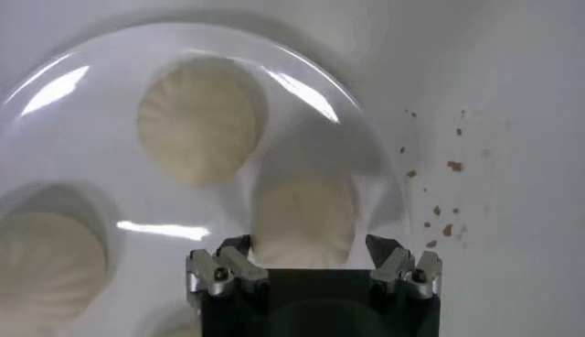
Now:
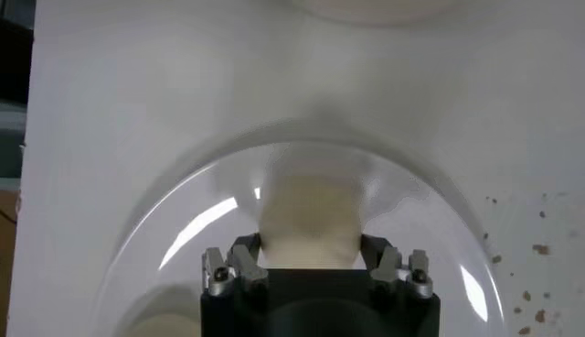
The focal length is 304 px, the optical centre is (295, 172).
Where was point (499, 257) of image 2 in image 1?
[413, 172]
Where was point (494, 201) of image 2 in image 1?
[414, 114]
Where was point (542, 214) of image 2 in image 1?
[459, 131]
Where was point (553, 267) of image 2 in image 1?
[464, 184]
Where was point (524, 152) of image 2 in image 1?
[446, 67]
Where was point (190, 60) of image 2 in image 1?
out of view
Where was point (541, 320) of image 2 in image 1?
[448, 234]
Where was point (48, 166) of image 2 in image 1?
out of view
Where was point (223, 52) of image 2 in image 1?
out of view
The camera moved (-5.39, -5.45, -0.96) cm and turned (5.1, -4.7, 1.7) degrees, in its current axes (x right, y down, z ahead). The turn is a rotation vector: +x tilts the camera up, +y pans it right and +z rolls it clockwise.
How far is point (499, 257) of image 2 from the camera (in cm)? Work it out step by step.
Same point in image 1: (413, 172)
Lens distortion: small
Corrected for the turn = (413, 172) rotated by (-5.1, 4.7, -1.7) degrees = (444, 196)
Parallax in y = 196 - 257 = -61 px
Pixels from centre = 196 - 172 = 24 px
Depth = (focal length * move down - pixels from centre * move ahead) / parallax = (304 * (-5.45) - 24 * (-0.96)) / (-61) = (-1656.8 - (-23.04)) / (-61) = -1633.76 / (-61) = 26.8 cm
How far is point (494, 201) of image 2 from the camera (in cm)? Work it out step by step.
Same point in image 1: (414, 114)
Lens distortion: small
Corrected for the turn = (414, 114) rotated by (-5.1, 4.7, -1.7) degrees = (440, 136)
Parallax in y = 136 - 201 = -65 px
Pixels from centre = 136 - 172 = -36 px
Depth = (focal length * move down - pixels from centre * move ahead) / parallax = (304 * (-5.45) - (-36) * (-0.96)) / (-65) = (-1656.8 - 34.56) / (-65) = -1691.36 / (-65) = 26.0 cm
